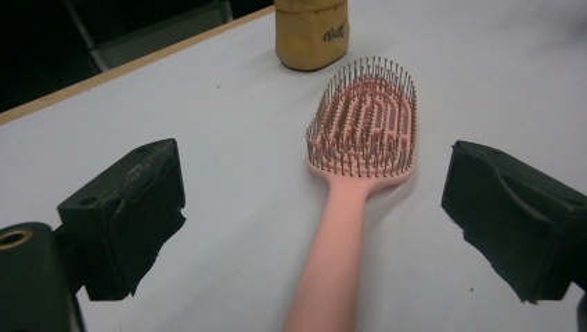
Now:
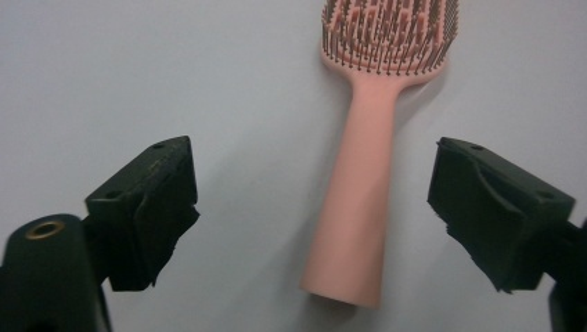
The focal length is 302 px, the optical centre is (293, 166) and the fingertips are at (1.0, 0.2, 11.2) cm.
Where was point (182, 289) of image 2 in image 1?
out of view
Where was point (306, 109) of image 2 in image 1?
[291, 208]
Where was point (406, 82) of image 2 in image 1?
[376, 182]
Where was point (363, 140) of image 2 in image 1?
[336, 230]
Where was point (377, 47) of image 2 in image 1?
[351, 156]
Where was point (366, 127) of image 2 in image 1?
[339, 219]
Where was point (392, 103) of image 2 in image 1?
[364, 199]
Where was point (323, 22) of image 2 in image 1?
[307, 140]
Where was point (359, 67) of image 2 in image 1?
[335, 170]
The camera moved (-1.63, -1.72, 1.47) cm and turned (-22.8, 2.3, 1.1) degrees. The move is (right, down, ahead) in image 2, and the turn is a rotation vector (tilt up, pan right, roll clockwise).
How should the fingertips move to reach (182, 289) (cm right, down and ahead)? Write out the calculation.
In image 1: out of view, so can't triangulate
Depth ~ 13.5 cm
Right of the camera = (x - centre x) * depth / focal length = (182 - 293) * 13.5 / 302 = -5.0 cm
Down from the camera = (y - centre y) * depth / focal length = (289 - 166) * 13.5 / 302 = 5.5 cm
Offset = (right, down, depth) - fingertips = (-5.0, 5.5, 13.5) - (1.0, 0.2, 11.2) = (-6.0, 5.3, 2.3) cm
Between the fingers? no
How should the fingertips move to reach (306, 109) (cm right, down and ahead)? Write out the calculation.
In image 1: (291, 208)
Lens distortion: small
With the camera's turn undone = (291, 208) rotated by (22.8, -2.3, -1.1) degrees = (278, 86)
Shift in x = 278 - 306 = -28 px
Pixels from centre = 278 - 293 = -15 px
Depth = (focal length * move right - pixels from centre * move ahead) / shift = (302 * (-1.63) - (-15) * 1.47) / (-28) = (-492.26 - (-22.05)) / (-28) = -470.21 / (-28) = 16.8 cm
Right of the camera = (x - centre x) * depth / focal length = (306 - 293) * 16.8 / 302 = 0.7 cm
Down from the camera = (y - centre y) * depth / focal length = (109 - 166) * 16.8 / 302 = -3.2 cm
Offset = (right, down, depth) - fingertips = (0.7, -3.2, 16.8) - (1.0, 0.2, 11.2) = (-0.3, -3.4, 5.6) cm
Between the fingers? no
